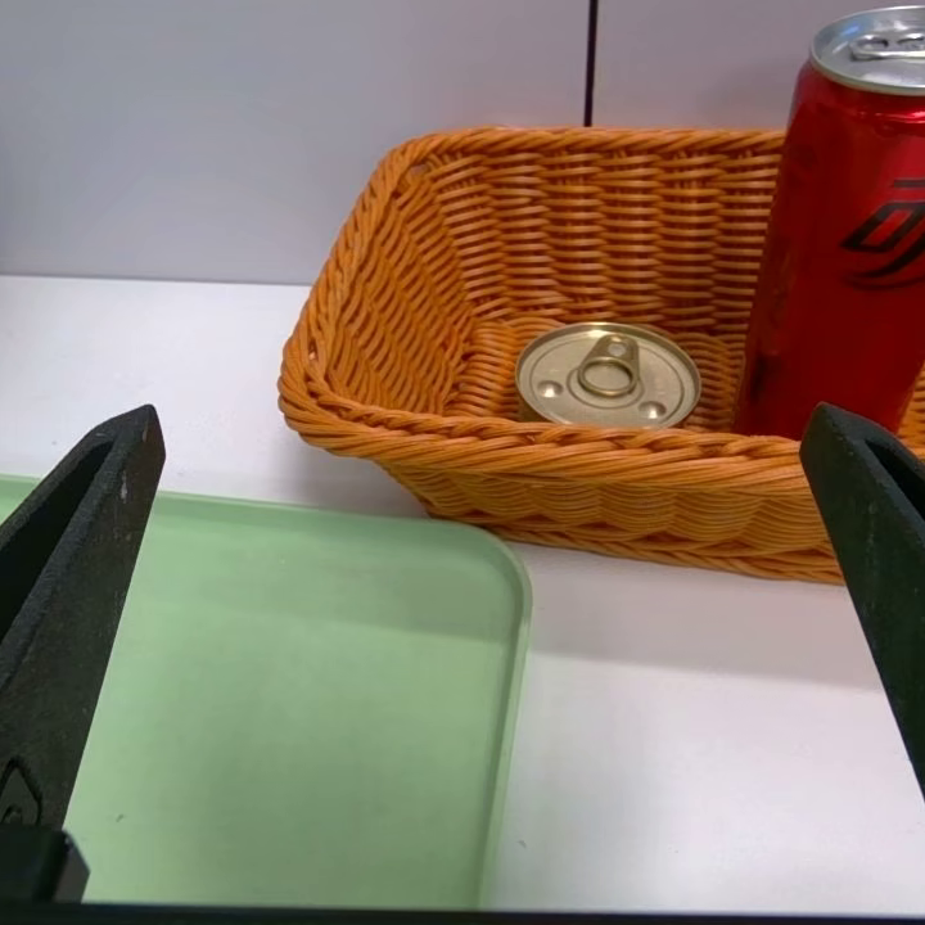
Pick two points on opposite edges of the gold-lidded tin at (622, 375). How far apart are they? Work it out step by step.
True size ~ 6.5 cm
Endpoints: (516, 371), (699, 378)
Size in the image = sqrt((699 - 516)**2 + (378 - 371)**2) = 183 px
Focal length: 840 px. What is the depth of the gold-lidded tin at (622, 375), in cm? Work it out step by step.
Depth = focal length * true size / size in the image = 840 * 6.5 / 183 = 29.8 cm
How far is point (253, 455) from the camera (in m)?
0.36
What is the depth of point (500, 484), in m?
0.27
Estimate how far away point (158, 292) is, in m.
0.47
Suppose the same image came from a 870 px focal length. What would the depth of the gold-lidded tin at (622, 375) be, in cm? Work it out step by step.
Depth = focal length * true size / size in the image = 870 * 6.5 / 183 = 30.9 cm
